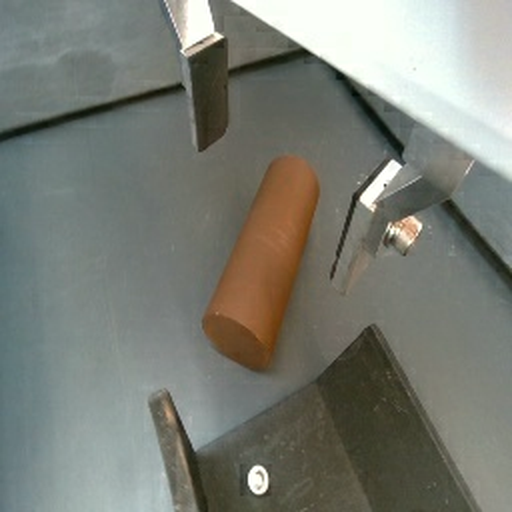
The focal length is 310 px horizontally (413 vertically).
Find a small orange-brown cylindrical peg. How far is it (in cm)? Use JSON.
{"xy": [243, 319], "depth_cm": 15.4}
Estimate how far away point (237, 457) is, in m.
0.15
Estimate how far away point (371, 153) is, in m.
0.27
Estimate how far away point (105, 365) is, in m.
0.18
